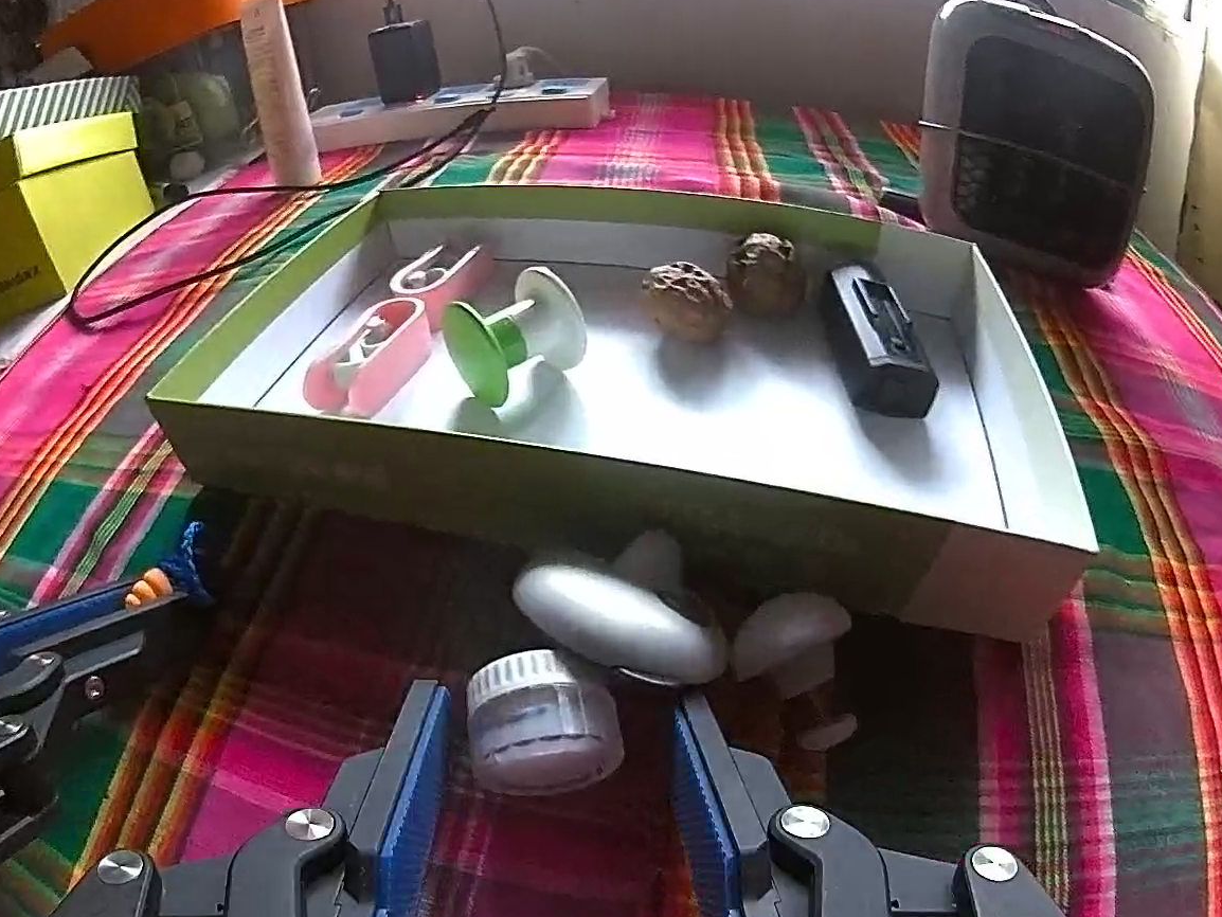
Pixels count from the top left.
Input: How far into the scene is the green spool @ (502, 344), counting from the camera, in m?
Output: 0.180 metres.
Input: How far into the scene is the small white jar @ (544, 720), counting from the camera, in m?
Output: 0.105 metres.
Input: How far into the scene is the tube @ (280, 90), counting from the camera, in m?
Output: 0.315 metres.
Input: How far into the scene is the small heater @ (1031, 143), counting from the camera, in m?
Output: 0.187 metres.
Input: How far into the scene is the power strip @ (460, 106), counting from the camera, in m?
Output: 0.392 metres.
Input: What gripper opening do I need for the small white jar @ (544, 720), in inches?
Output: About 1.0 inches, judging by the image.
